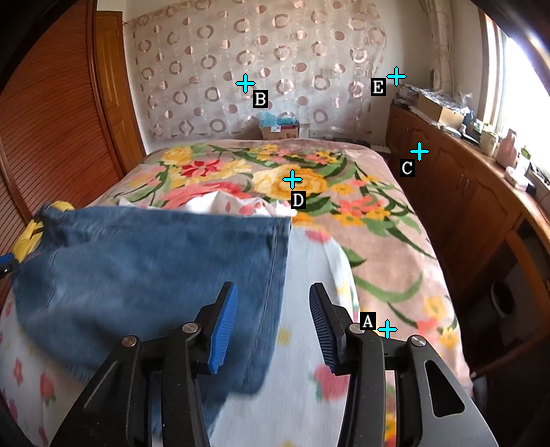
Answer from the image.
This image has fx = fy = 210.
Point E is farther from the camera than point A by 84.9cm.
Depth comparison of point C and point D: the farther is point C.
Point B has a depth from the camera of 151.1cm.
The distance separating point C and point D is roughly 107.0cm.
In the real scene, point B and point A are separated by 194.5cm, point to point.
